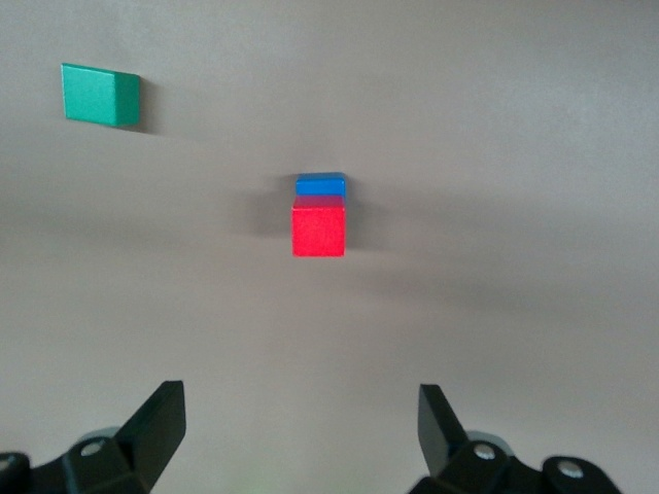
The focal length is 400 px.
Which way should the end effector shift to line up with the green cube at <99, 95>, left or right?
Going by the photo, left.

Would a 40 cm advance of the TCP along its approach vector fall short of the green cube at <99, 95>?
Nope.

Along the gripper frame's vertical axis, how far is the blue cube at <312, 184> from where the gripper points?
In gripper coordinates, the vertical correction needed to align with the blue cube at <312, 184> is 3.8 in up.

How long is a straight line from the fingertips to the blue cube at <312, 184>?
Roughly 10.6 in.

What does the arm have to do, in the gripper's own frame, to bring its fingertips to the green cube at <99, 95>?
Go 8.0 in left, 7.0 in up and 9.0 in forward.

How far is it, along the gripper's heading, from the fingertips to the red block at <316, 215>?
8.1 in more.

